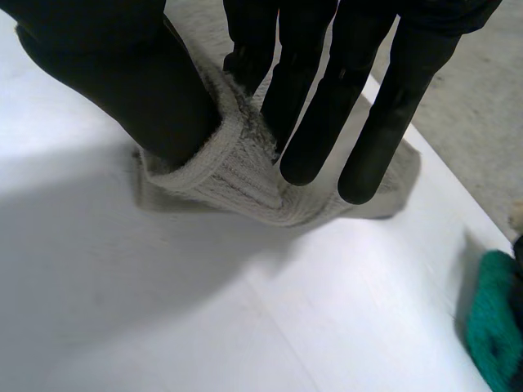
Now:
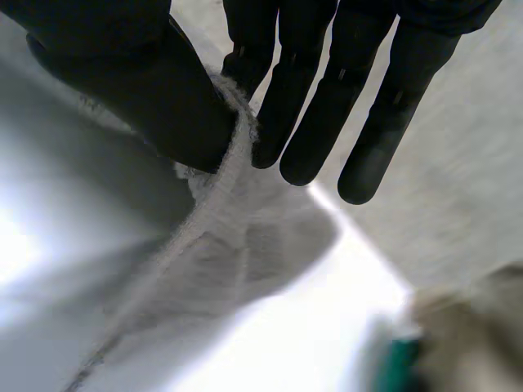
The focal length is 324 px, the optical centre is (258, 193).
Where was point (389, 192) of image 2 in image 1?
[491, 111]
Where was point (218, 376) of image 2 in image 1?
[356, 242]
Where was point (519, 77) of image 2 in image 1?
out of view
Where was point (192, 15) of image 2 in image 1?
out of view
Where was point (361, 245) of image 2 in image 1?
[451, 169]
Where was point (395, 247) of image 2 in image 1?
[490, 171]
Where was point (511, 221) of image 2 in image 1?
out of view
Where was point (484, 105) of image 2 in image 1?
out of view
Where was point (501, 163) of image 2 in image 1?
out of view
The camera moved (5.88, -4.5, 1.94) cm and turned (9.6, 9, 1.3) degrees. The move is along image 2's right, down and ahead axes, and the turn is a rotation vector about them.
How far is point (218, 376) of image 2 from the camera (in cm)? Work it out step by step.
Same point in image 1: (356, 242)
Lens distortion: small
With the camera's turn undone = (356, 242) rotated by (-9.6, -9, -1.3) degrees = (307, 295)
Shift in x = 307 - 218 = 89 px
Pixels from centre = 307 - 258 = 49 px
Depth = (focal length × move right - pixels from centre × move ahead) / shift = (324 × 5.88 - 49 × 1.94) / 89 = (1905.12 - 95.06) / 89 = 1810.06 / 89 = 20.3 cm
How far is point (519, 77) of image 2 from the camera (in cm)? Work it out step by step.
Same point in image 1: out of view, so can't triangulate
Depth by eye ≈ 46.4 cm
